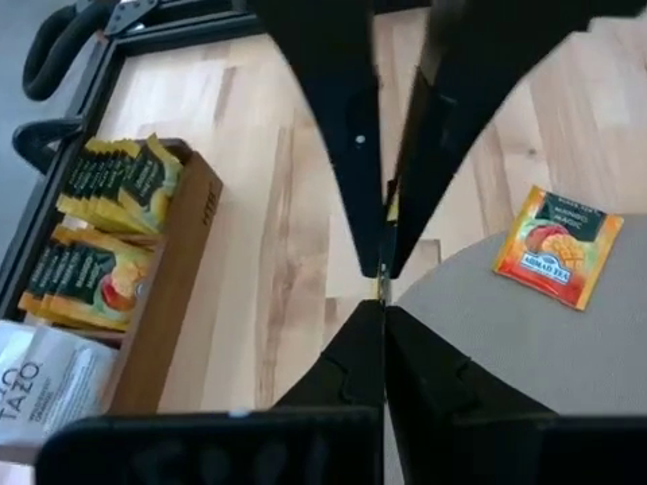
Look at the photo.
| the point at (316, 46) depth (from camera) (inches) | 3.2 |
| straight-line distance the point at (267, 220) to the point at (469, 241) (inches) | 6.7 |
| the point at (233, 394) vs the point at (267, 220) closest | point at (233, 394) |
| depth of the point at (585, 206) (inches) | 12.0 |
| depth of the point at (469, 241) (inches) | 12.7 |
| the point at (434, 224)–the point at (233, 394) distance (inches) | 7.7 |
